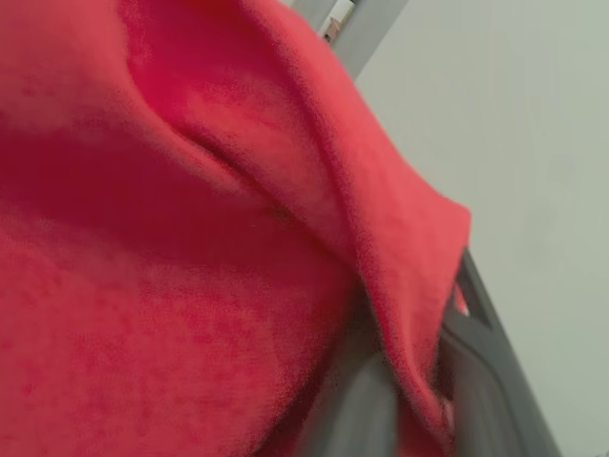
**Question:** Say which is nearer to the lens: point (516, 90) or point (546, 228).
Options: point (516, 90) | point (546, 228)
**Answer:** point (516, 90)

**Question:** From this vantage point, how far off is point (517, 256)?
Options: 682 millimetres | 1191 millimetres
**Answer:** 682 millimetres

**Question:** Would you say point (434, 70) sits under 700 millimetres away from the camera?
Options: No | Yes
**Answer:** Yes

